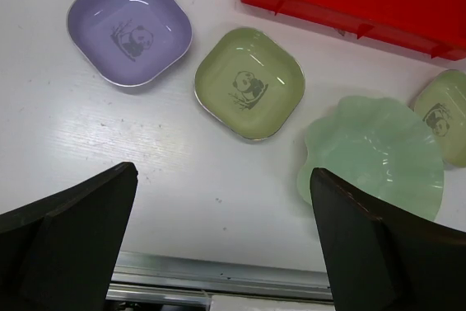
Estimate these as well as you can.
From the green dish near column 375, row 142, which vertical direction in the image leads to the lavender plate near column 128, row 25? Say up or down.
Up
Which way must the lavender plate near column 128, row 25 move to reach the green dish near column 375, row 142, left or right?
Right
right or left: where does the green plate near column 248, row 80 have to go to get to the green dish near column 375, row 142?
Right
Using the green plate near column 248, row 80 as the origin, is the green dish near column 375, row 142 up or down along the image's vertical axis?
Down
